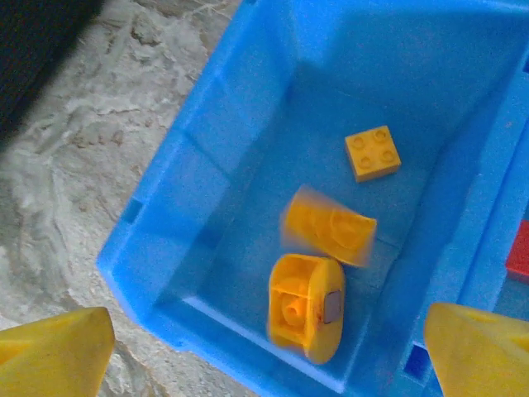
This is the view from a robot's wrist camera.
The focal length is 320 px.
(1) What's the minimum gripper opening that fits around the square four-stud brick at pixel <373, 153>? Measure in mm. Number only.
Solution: 32
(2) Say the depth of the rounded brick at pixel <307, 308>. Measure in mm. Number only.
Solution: 181
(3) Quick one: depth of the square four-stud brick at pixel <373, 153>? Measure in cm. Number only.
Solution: 23.5
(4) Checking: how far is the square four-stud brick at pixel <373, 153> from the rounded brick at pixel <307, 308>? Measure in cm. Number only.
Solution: 12.2
